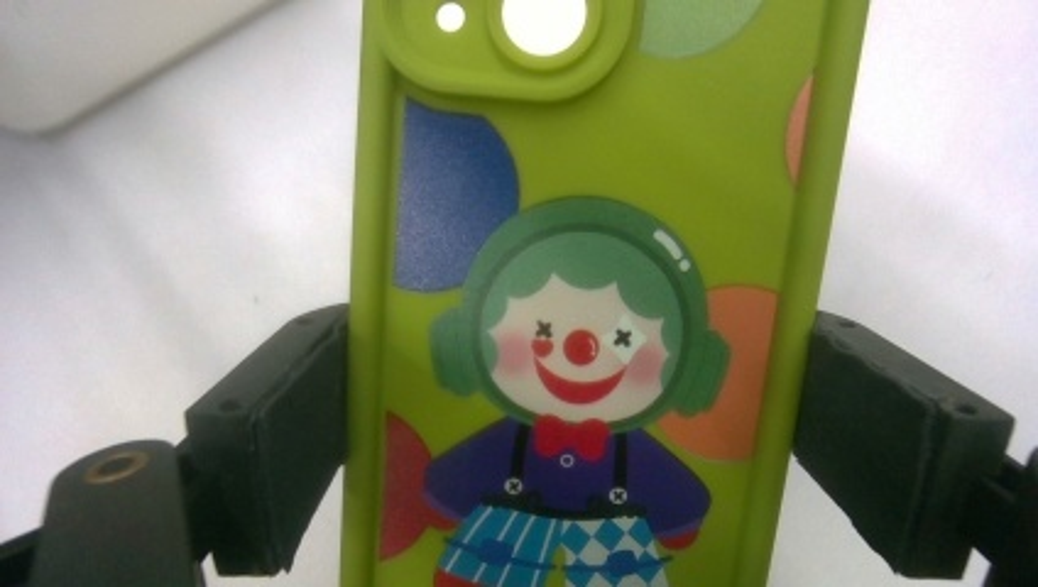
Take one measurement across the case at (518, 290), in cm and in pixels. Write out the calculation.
True size ≈ 6.8 cm
Endpoints: (353, 285), (815, 300)
Size in the image = √((815 - 353)² + (300 - 285)²) = 462 px
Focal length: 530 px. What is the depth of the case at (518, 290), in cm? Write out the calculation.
Depth = focal length · true size / size in the image = 530 · 6.8 / 462 = 7.8 cm
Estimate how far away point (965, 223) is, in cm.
17.2
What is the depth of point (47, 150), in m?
0.22
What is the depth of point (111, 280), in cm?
19.5
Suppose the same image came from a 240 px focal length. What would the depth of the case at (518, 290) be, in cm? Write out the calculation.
Depth = focal length · true size / size in the image = 240 · 6.8 / 462 = 3.5 cm
